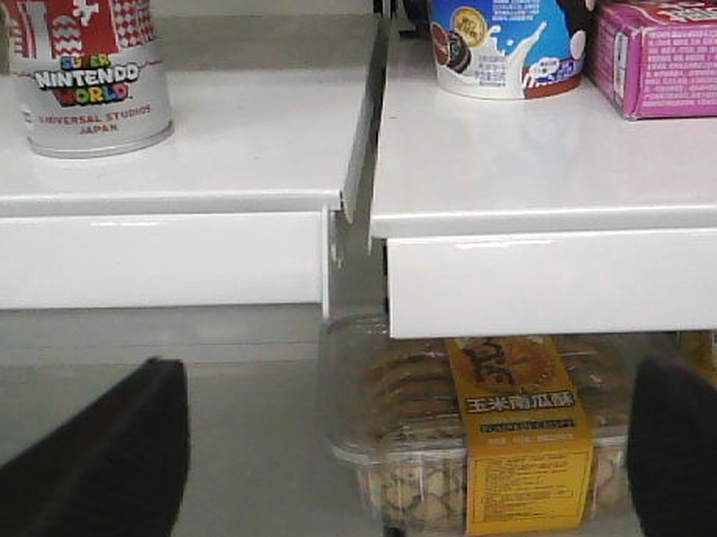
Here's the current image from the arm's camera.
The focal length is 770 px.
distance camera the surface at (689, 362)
The depth of the surface at (689, 362) is 56.9cm.
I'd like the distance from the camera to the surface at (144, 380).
The camera depth at the surface at (144, 380) is 11.0cm.
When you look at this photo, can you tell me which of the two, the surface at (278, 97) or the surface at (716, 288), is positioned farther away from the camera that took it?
Of the surface at (278, 97) and the surface at (716, 288), the one farther from the camera is the surface at (278, 97).
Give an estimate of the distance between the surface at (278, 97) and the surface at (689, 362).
The 3D distance between the surface at (278, 97) and the surface at (689, 362) comes to 38.9cm.
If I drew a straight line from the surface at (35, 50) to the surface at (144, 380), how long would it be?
From the surface at (35, 50) to the surface at (144, 380) it is 19.6cm.
